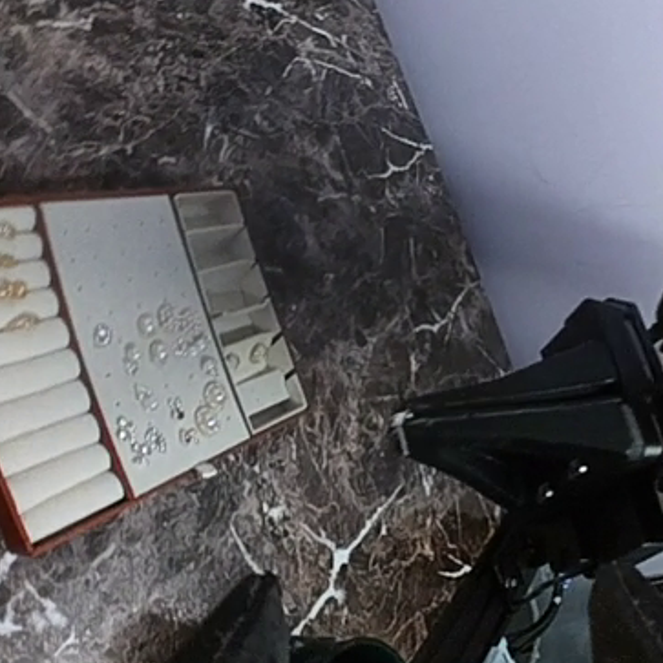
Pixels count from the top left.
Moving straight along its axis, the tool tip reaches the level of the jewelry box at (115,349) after 17.5 centimeters.
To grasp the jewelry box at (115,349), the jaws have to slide left.
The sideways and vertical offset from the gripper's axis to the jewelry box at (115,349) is 15.5 centimeters to the left and 6.2 centimeters down.
